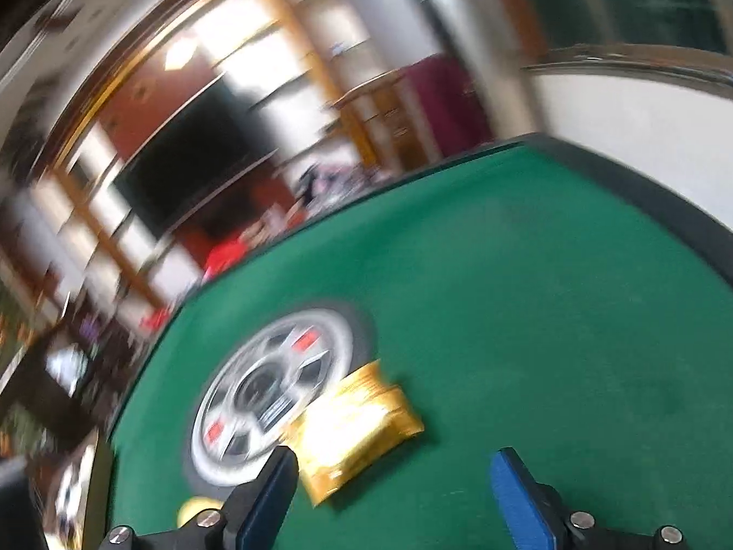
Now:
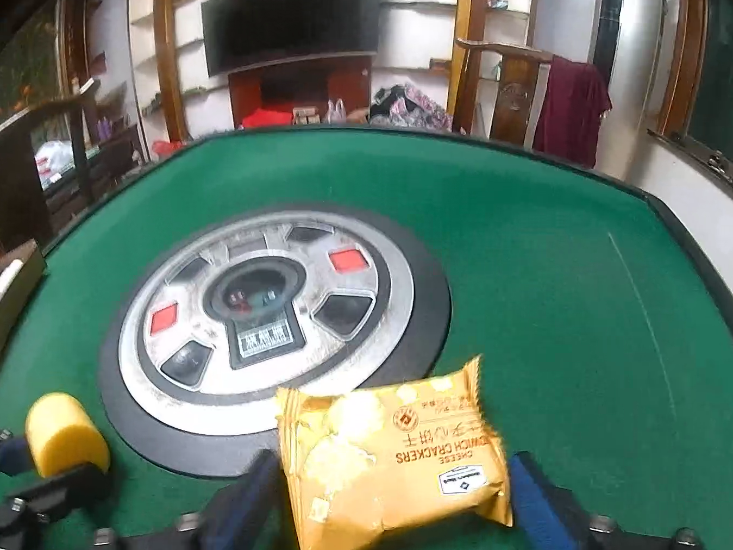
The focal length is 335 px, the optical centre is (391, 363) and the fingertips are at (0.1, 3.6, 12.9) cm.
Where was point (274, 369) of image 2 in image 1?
[285, 423]
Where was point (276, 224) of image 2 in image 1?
[259, 340]
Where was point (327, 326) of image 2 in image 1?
[306, 384]
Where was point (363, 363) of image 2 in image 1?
[328, 392]
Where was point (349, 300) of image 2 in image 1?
[314, 363]
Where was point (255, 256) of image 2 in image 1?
[254, 367]
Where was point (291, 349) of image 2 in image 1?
[290, 407]
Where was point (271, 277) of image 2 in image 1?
[267, 374]
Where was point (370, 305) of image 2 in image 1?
[326, 357]
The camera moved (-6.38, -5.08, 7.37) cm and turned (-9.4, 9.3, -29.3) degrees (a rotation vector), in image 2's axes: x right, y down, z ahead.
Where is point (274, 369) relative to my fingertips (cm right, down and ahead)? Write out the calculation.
Same point in image 1: (285, 423)
Lens distortion: small
Without the rotation = (285, 423) rotated by (9.4, -9.3, 29.3) degrees = (221, 294)
Shift in y = 294 − 369 = -75 px
Pixels from centre = 294 − 363 = -69 px
Depth = (focal length × move down − pixels from centre × move ahead) ÷ shift = (335 × (-5.08) − (-69) × 7.37) ÷ (-75) = (-1701.8 − (-508.53)) ÷ (-75) = -1193.27 ÷ (-75) = 15.9 cm
Right of the camera ≈ -5.8 cm
Down from the camera ≈ 0.3 cm
From the fingertips = (right, down, depth) − fingertips = (-5.8, 0.3, 15.9) − (0.1, 3.6, 12.9) = (-5.9, -3.3, 3.0) cm
If I closed now, would that point be between the fingertips? no
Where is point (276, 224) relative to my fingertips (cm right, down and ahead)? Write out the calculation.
Same point in image 1: (259, 340)
Lens distortion: noticeable, but triangulation still works here
Without the rotation = (259, 340) rotated by (9.4, -9.3, 29.3) degrees = (234, 197)
Shift in x = 234 − 276 = -42 px
Pixels from centre = 234 − 391 = -157 px
Depth = (focal length × move right − pixels from centre × move ahead) ÷ shift = (335 × (-6.38) − (-157) × 7.37) ÷ (-42) = (-2137.3 − (-1157.09)) ÷ (-42) = -980.21 ÷ (-42) = 23.3 cm
Right of the camera ≈ -8.9 cm
Down from the camera ≈ -10.8 cm
From the fingertips = (right, down, depth) − fingertips = (-8.9, -10.8, 23.3) − (0.1, 3.6, 12.9) = (-9.0, -14.4, 10.4) cm
If I closed now, would that point be between the fingertips? no
